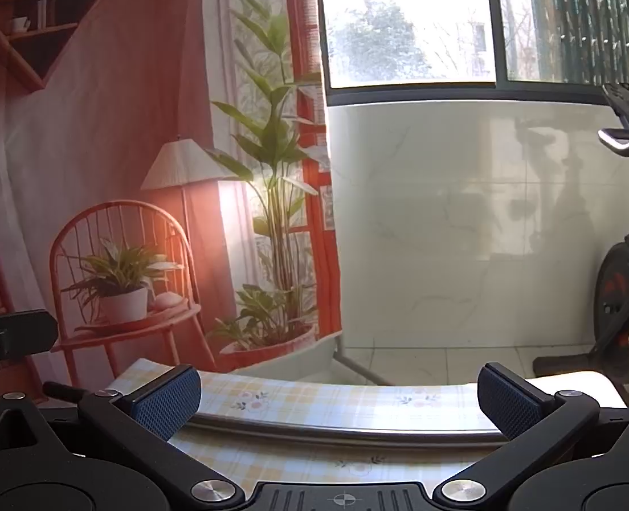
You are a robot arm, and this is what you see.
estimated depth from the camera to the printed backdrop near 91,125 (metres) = 0.96
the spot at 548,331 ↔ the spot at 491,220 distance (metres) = 0.55
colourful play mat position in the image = Colourful play mat not found.
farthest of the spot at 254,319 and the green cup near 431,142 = No green cup visible.
